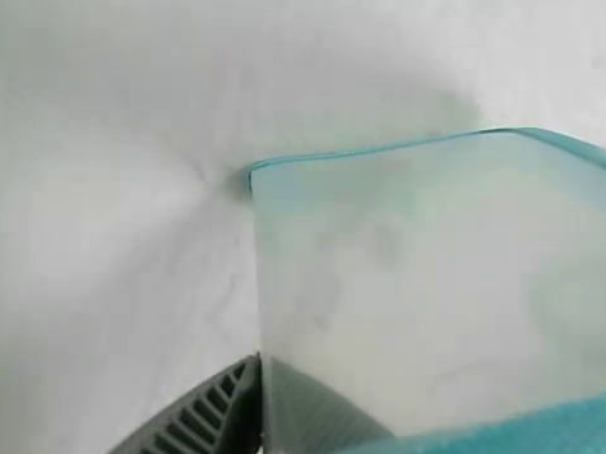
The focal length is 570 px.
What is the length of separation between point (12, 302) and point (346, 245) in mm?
158

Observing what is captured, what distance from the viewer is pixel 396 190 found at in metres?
0.26

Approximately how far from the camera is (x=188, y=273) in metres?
0.27

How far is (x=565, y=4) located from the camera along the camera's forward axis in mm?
292

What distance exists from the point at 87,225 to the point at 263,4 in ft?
0.44

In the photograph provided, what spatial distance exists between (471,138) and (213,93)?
0.419 feet

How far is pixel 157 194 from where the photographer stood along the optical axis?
27.4 centimetres

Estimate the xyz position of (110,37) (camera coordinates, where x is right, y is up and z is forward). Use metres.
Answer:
(-0.091, 0.090, 0.277)

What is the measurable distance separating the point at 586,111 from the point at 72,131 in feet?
0.81

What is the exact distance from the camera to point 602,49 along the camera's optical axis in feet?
0.96

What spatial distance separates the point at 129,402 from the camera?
0.27 metres

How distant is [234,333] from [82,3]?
0.565 ft

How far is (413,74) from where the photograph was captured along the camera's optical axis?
28.5 cm

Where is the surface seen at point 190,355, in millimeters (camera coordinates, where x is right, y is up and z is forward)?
(-53, -61, 270)

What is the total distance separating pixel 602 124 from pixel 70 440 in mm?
298

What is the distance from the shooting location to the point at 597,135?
0.946 ft

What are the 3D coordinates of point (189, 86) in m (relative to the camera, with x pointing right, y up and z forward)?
(-0.054, 0.067, 0.278)

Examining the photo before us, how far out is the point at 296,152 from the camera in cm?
27.9
